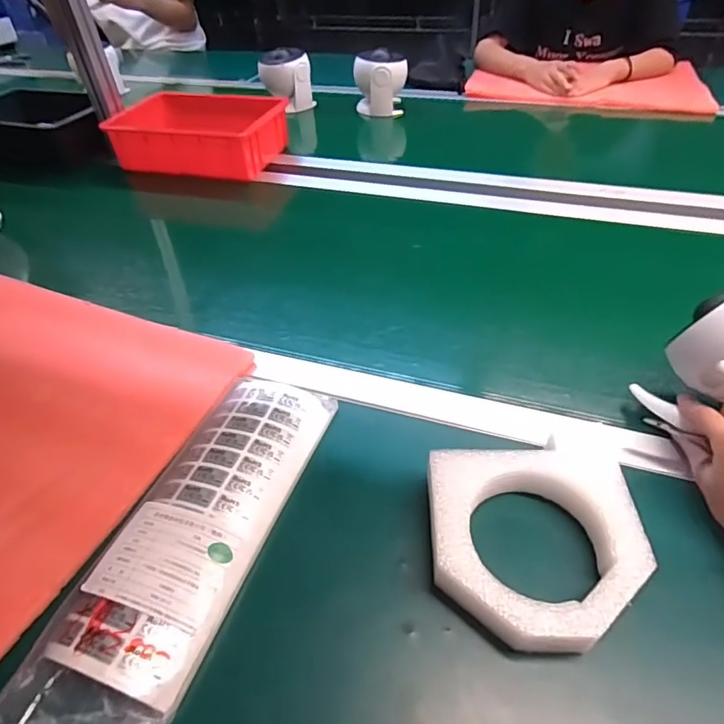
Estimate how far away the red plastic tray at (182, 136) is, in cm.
94.2
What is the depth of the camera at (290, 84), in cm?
114.6
